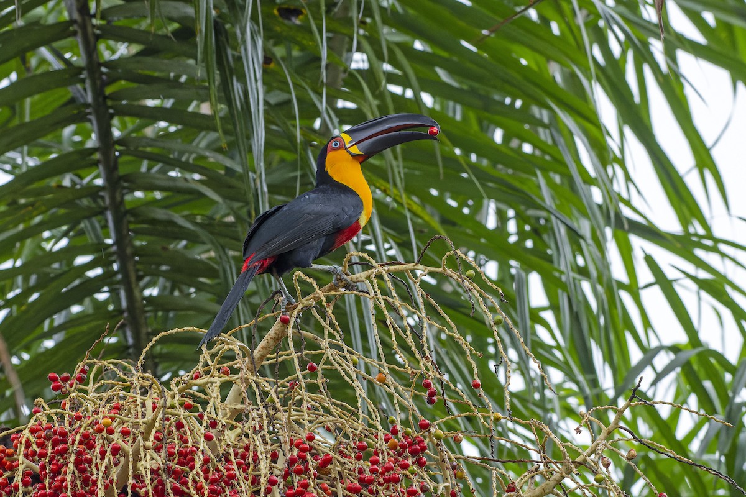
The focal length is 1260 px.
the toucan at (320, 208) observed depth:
1556 millimeters
